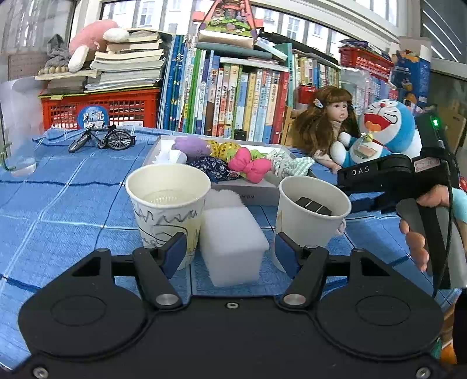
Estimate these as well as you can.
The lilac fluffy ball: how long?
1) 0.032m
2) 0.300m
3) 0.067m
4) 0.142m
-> 3)
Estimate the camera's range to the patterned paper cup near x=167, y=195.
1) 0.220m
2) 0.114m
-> 1)
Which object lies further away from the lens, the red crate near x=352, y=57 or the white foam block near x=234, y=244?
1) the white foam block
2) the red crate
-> 2)
